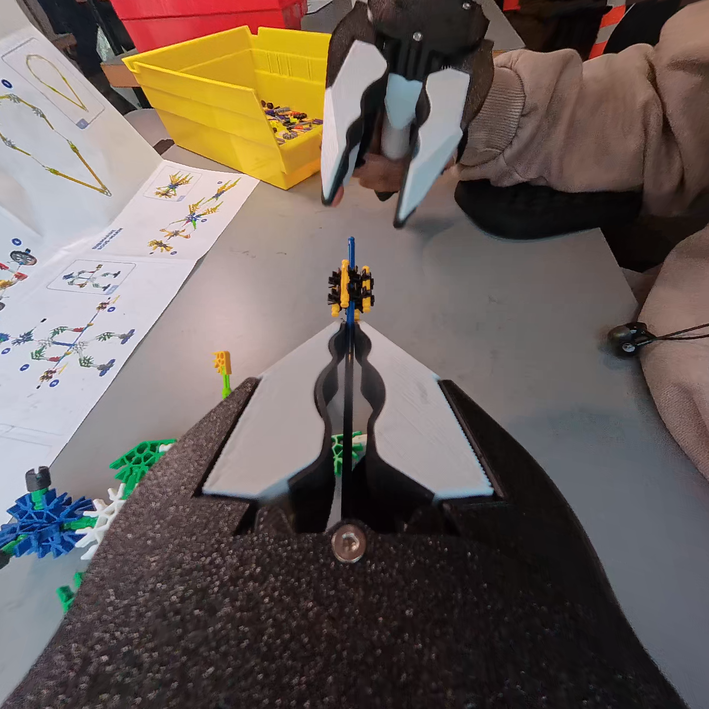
Query: How far does the camera sit from pixel [650, 429]?
a. 0.30 metres b. 0.78 metres c. 0.48 metres d. 0.18 metres
Result: d.
Query: How far does the camera sit from pixel [452, 215]?
a. 0.23 metres b. 0.33 metres
Result: b.
Query: How far does the camera sit from pixel [512, 100]?
a. 0.27 metres b. 0.49 metres c. 0.08 metres d. 0.14 metres
Result: a.
Query: How far does the camera sit from pixel [40, 324]?
a. 0.53 metres b. 0.07 metres c. 0.27 metres d. 0.13 metres
Result: c.
Query: How far does the camera sit from pixel [165, 412]?
a. 0.84 metres b. 0.42 metres c. 1.69 metres d. 0.21 metres
Result: d.
Query: How far does the camera sit from pixel [455, 75]?
a. 0.11 metres b. 0.07 metres c. 0.17 metres d. 0.28 metres
Result: c.
Query: How far apart are pixel [165, 412] and pixel [40, 324] in real space, point to point?
a. 0.11 metres b. 0.17 metres
Result: b.
Query: please estimate depth for pixel [105, 339]
a. 0.25 metres b. 0.14 metres c. 0.44 metres d. 0.78 metres
Result: a.
